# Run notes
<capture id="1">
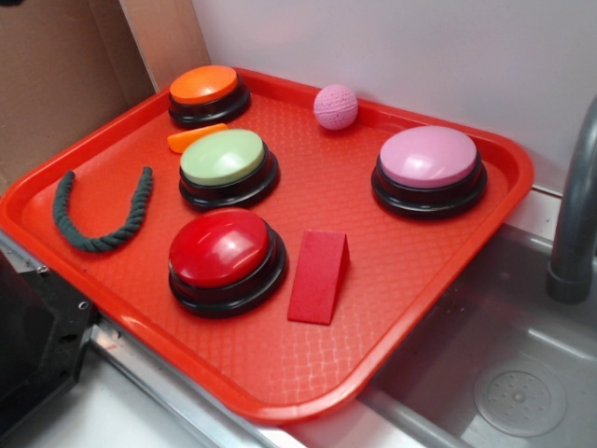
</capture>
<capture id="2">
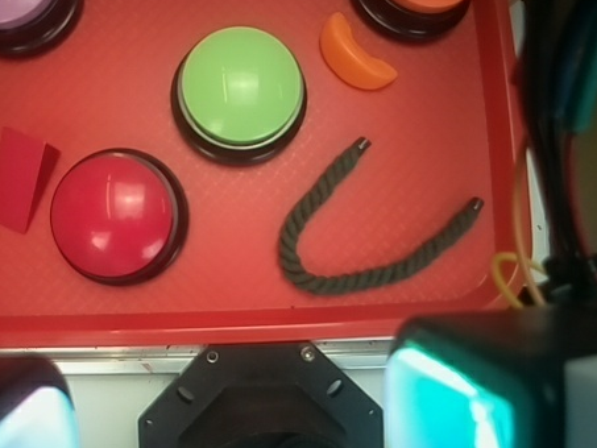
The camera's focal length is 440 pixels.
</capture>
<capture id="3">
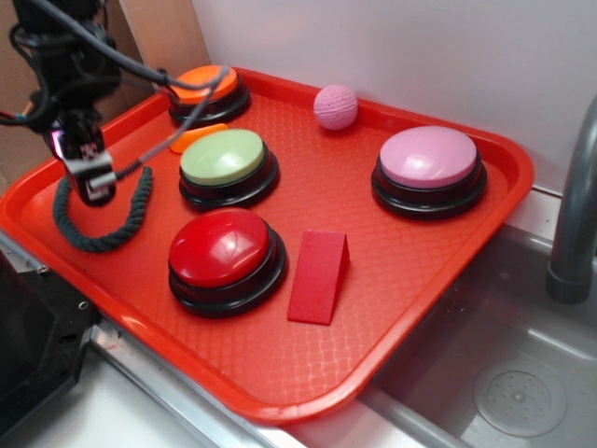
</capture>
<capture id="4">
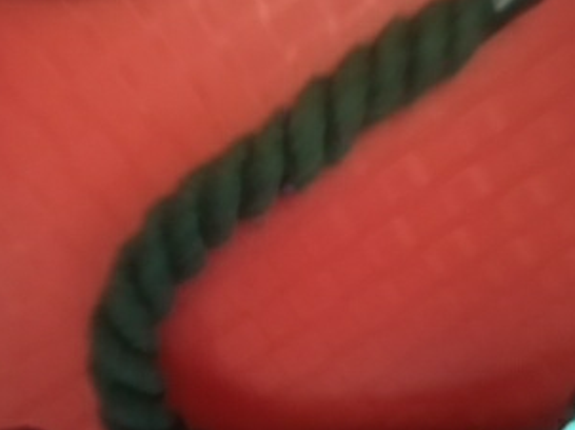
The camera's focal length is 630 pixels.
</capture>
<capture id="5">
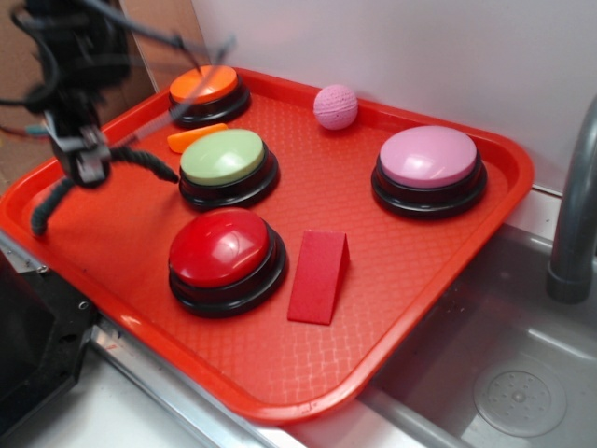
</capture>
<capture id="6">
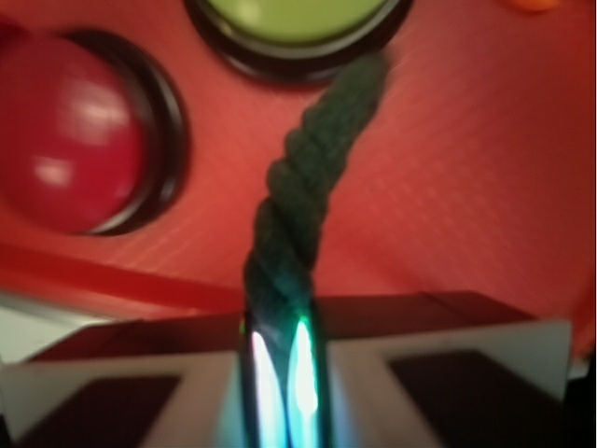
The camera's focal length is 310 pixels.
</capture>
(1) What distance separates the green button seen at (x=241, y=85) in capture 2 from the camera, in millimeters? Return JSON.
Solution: {"result_mm": 253}
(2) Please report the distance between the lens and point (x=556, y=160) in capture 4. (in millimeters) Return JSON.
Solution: {"result_mm": 112}
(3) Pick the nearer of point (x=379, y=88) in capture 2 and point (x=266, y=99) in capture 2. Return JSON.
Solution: {"result": "point (x=266, y=99) in capture 2"}
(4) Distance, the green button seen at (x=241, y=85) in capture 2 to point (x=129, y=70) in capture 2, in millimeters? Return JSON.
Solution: {"result_mm": 83}
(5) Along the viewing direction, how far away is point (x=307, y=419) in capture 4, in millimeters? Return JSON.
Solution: {"result_mm": 115}
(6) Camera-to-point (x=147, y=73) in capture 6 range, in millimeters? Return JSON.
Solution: {"result_mm": 110}
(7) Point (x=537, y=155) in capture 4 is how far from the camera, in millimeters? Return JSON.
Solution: {"result_mm": 112}
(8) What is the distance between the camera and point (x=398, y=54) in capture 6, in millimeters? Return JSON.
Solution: {"result_mm": 111}
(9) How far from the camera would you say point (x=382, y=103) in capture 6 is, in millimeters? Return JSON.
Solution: {"result_mm": 116}
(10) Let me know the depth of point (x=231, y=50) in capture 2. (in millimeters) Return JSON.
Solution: {"result_mm": 253}
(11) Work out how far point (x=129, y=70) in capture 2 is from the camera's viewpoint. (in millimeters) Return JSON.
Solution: {"result_mm": 273}
